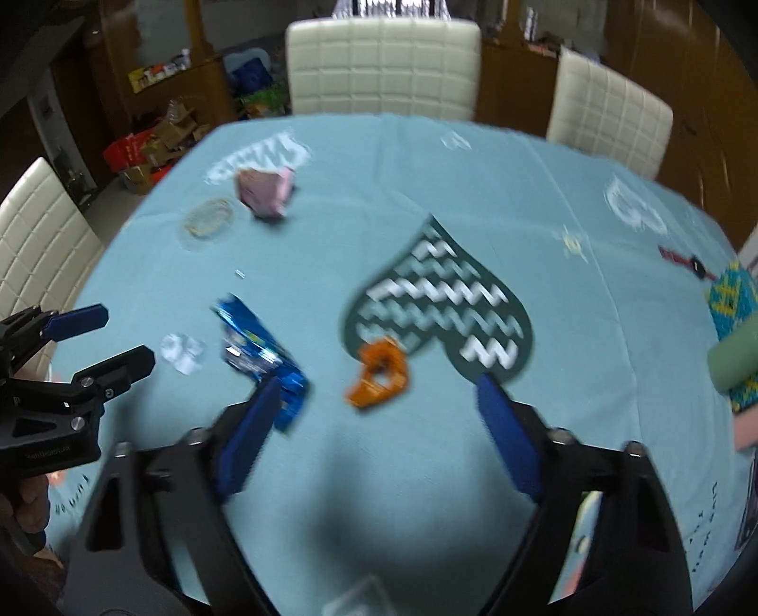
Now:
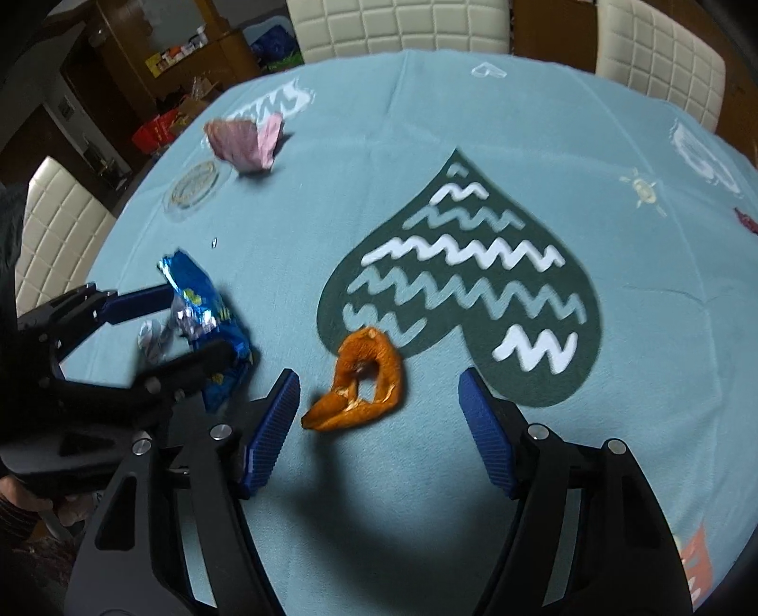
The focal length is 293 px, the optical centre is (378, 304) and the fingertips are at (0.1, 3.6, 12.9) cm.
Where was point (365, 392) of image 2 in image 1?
[381, 381]
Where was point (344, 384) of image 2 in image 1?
[368, 376]
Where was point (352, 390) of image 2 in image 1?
[372, 380]
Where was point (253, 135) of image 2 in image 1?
[277, 188]
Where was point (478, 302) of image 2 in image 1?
[451, 324]
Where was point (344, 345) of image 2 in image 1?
[368, 348]
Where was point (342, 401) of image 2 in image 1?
[368, 386]
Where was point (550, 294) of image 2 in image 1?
[497, 318]
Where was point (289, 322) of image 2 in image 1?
[317, 338]
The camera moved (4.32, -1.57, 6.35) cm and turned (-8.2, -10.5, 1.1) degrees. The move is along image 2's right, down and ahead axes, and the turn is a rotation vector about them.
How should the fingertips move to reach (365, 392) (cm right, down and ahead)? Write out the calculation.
In image 1: (381, 381)
Lens distortion: small
Corrected for the turn = (381, 381) rotated by (8.2, 10.5, -1.1) degrees = (436, 338)
Parallax in x = 436 − 365 = 71 px
Pixels from centre = 436 − 378 = 58 px
Depth = (focal length × move right − pixels from centre × move ahead) / parallax = (293 × 4.32 − 58 × 6.35) / 71 = (1265.76 − 368.3) / 71 = 897.46 / 71 = 12.6 cm
Right of the camera = (x − centre x) × depth / focal length = (365 − 378) × 12.6 / 293 = -0.6 cm
Down from the camera = (y − centre y) × depth / focal length = (392 − 304) × 12.6 / 293 = 3.8 cm
From the fingertips = (right, down, depth) − fingertips = (-0.6, 3.8, 12.6) − (0.1, 3.6, 12.9) = (-0.7, 0.2, -0.3) cm
Between the fingers? yes
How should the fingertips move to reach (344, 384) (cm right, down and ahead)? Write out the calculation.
In image 1: (368, 376)
Lens distortion: small
Corrected for the turn = (368, 376) rotated by (8.2, 10.5, -1.1) degrees = (423, 333)
Parallax in x = 423 − 344 = 79 px
Pixels from centre = 423 − 378 = 45 px
Depth = (focal length × move right − pixels from centre × move ahead) / parallax = (293 × 4.32 − 45 × 6.35) / 79 = (1265.76 − 285.75) / 79 = 980.01 / 79 = 12.4 cm
Right of the camera = (x − centre x) × depth / focal length = (344 − 378) × 12.4 / 293 = -1.4 cm
Down from the camera = (y − centre y) × depth / focal length = (384 − 304) × 12.4 / 293 = 3.4 cm
From the fingertips = (right, down, depth) − fingertips = (-1.4, 3.4, 12.4) − (0.1, 3.6, 12.9) = (-1.5, -0.2, -0.5) cm
Between the fingers? yes
